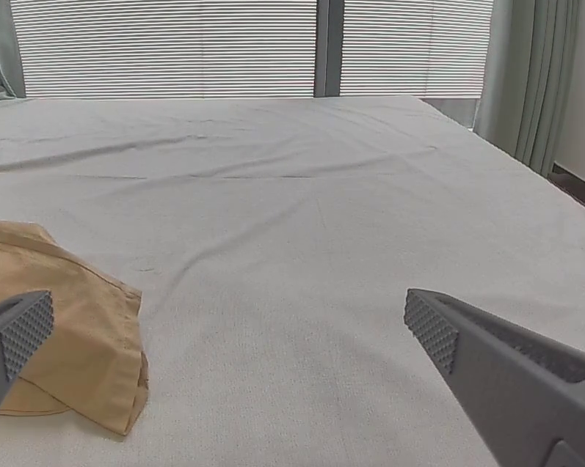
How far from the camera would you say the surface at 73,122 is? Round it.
105 cm
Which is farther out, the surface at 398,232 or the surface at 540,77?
The surface at 540,77
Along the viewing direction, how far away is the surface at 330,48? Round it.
135 cm
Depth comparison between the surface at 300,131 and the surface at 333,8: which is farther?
The surface at 333,8
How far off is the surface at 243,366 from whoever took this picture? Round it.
44 cm
